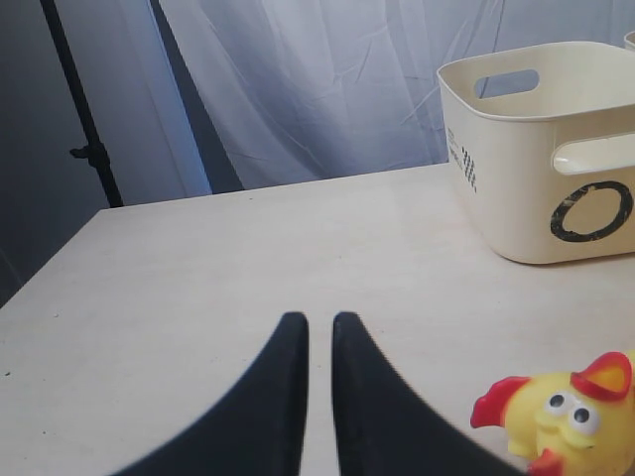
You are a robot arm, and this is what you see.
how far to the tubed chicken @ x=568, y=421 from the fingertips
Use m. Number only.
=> 0.173
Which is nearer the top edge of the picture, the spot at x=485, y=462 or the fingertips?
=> the fingertips
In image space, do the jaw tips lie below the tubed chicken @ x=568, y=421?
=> no
